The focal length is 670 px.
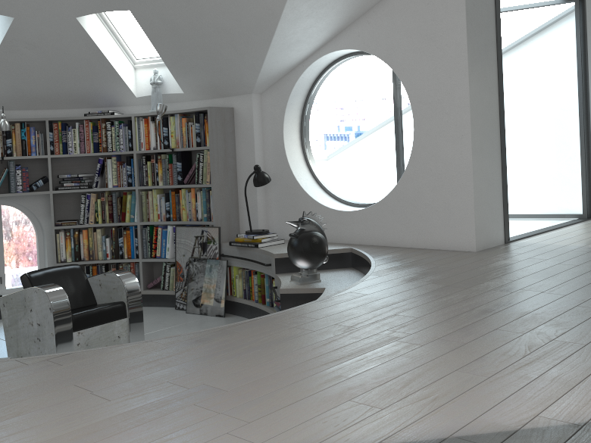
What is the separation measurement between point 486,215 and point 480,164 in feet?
1.38

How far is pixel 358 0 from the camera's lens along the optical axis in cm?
554

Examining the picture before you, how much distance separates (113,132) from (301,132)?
2026mm

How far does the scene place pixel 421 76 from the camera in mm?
5532

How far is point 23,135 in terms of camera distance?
6.81m

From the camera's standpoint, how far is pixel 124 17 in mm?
19968

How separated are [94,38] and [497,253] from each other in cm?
420

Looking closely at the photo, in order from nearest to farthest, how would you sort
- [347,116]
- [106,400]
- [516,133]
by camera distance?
[106,400]
[516,133]
[347,116]

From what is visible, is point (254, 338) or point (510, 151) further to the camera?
point (510, 151)

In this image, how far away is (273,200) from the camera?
677 centimetres

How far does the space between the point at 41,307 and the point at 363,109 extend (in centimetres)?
3269

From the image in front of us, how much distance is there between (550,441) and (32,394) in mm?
1715

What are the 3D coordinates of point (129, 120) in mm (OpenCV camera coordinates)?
(-1769, -1070, 7010)

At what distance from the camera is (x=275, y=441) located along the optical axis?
1.96m

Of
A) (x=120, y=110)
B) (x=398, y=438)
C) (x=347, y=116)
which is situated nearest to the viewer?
(x=398, y=438)

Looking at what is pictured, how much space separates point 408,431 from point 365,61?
1396 inches

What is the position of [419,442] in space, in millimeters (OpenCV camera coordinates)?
(342, 611, 1932)

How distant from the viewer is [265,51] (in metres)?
5.85

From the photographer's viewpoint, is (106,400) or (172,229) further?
(172,229)

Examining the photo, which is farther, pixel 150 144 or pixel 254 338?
pixel 150 144

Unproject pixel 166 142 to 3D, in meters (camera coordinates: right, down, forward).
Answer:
(-1.35, -0.82, 6.91)

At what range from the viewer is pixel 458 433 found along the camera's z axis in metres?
1.98

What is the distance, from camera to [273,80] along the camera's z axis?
652 cm
